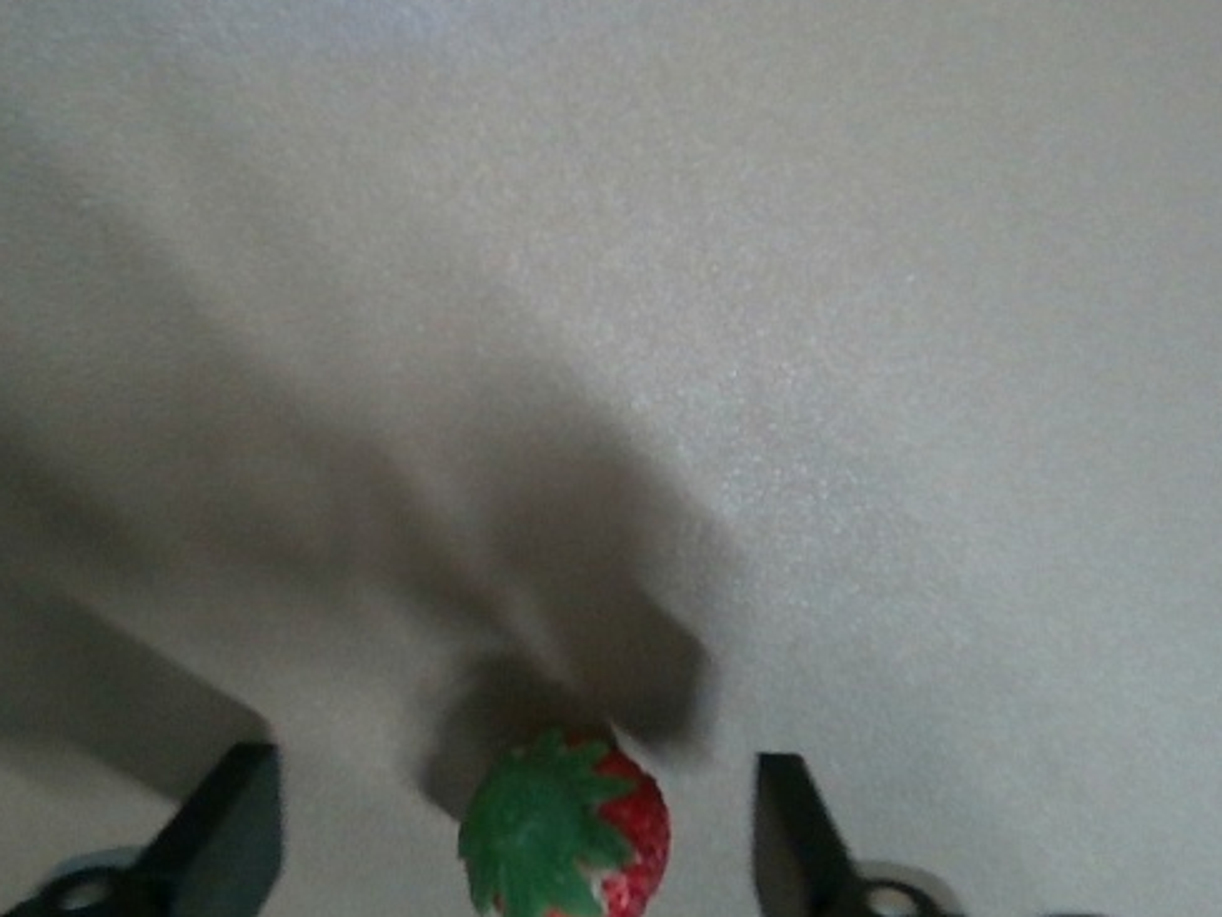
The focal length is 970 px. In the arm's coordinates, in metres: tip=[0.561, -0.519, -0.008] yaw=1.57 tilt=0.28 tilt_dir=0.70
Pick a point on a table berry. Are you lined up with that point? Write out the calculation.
Table berry: pixel (567, 843)
Spot straight below the gripper: (517, 821)
Gap right in the picture ≈ 0.003 m
Gap up in the picture ≈ 0.019 m (measured parallel to the ground, though from here the point appears below the landing spot)
Picture right, in the arm's axes = (cos(yaw), sin(yaw)) = (cos(1.57), sin(1.57)) = (0.001, 1.000)
Picture up, in the arm's axes = (-sin(yaw), cos(yaw)) = (-1.000, 0.001)
Move = gap right × picture right + gap up × picture up = 0.003 × (0.001, 1.000) + 0.019 × (-1.000, 0.001) = (-0.019, 0.003) m
Target = tip + move = (0.561, -0.519) + (-0.019, 0.003) = (0.542, -0.516) m
Length of the move = √((-0.019)² + 0.003²) = 0.019 m
Lined up (within 0.02 m)? 0.019 < 0.02, so yes
